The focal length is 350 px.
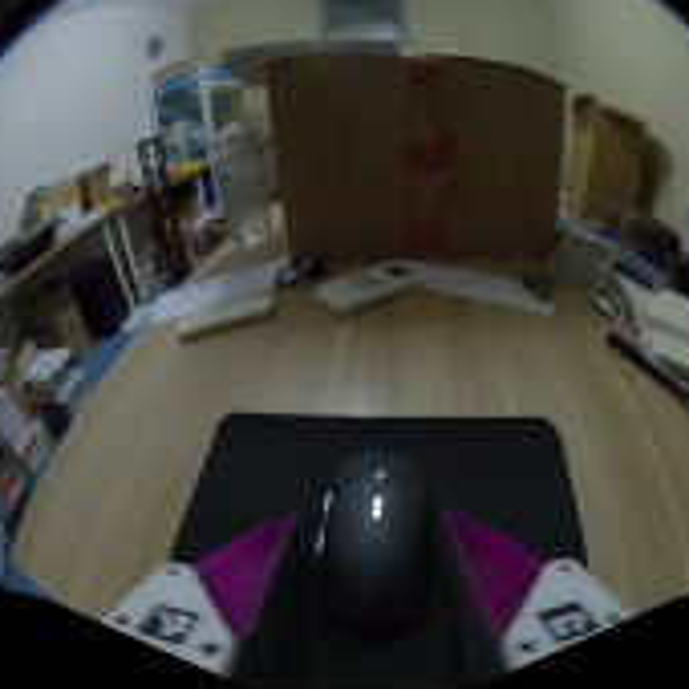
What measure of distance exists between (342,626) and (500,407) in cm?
20.2

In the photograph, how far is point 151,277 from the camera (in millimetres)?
2374

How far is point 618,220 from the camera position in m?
1.31

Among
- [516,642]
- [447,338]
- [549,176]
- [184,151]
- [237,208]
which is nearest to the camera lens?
[516,642]

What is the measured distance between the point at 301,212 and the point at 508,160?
298mm

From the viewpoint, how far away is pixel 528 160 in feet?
1.31

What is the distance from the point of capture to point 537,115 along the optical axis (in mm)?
357

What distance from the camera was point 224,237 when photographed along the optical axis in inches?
100.92

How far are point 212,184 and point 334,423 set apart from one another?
3336 mm

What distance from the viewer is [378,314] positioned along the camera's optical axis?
389 millimetres

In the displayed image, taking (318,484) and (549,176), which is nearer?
(318,484)

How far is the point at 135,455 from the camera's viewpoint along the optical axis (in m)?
0.25

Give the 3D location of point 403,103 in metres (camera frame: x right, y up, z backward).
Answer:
(0.069, 0.309, -0.367)

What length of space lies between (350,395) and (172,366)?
0.646ft

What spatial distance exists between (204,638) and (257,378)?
0.853ft

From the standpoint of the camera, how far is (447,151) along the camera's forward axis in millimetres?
404

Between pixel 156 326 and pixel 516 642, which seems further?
pixel 156 326

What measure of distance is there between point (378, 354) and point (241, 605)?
0.26m

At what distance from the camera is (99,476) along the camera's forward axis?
23.2 cm

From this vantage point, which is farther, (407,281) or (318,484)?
(407,281)

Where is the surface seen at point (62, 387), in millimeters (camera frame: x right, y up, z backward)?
(-1330, -154, -1252)

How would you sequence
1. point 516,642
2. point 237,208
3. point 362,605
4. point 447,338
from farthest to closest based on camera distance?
point 237,208
point 447,338
point 362,605
point 516,642

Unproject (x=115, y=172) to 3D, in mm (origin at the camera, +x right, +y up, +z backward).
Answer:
(-1971, 1539, -2273)
